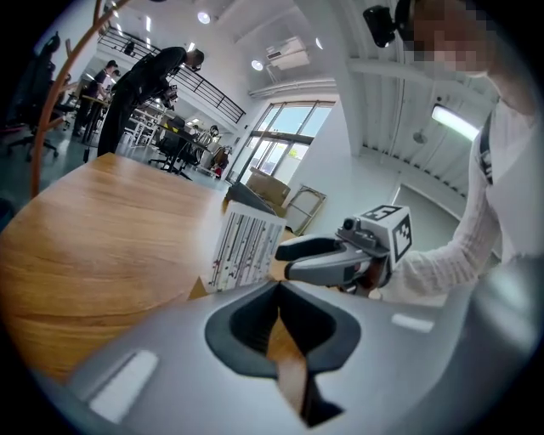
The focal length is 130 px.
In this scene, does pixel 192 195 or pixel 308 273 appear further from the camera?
pixel 192 195

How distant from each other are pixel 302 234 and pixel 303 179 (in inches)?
55.69

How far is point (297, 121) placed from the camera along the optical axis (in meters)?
3.95

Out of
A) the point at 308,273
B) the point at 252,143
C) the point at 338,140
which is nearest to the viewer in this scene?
the point at 308,273

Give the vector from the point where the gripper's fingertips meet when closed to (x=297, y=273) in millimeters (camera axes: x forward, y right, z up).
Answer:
(17, 15, -5)

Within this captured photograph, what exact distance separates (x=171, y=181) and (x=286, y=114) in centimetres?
555.9

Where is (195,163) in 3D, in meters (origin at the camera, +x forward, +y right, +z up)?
(2.028, -1.438, 0.985)

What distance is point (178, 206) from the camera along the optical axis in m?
0.33

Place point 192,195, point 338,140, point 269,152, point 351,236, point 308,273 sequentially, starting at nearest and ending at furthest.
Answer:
1. point 308,273
2. point 351,236
3. point 192,195
4. point 338,140
5. point 269,152

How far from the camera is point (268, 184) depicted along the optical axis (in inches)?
104.18

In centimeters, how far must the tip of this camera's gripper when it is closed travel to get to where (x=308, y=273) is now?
3.4

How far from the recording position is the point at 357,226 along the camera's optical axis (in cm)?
17.8

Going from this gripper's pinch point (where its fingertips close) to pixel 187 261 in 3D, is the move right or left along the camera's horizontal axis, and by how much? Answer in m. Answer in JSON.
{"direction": "left", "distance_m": 0.158}

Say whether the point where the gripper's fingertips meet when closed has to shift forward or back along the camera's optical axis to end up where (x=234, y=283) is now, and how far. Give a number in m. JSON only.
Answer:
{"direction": "forward", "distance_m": 0.025}

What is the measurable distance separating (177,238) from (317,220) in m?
2.84

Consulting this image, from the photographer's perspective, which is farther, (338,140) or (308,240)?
(338,140)

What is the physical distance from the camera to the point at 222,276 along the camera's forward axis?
0.12m

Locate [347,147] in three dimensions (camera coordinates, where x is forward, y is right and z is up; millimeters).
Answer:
(2652, 1764, 1707)

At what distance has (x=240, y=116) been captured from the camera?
17.621ft

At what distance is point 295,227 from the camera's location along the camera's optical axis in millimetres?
2848

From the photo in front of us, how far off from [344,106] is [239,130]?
5.23m

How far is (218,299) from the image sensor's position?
0.07 meters

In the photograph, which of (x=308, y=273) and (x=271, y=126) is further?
(x=271, y=126)

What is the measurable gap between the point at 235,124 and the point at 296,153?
3852 millimetres

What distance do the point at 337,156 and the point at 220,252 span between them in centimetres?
343.3

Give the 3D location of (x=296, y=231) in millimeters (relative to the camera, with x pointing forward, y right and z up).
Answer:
(2788, 475, -314)

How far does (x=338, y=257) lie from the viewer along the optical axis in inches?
5.30
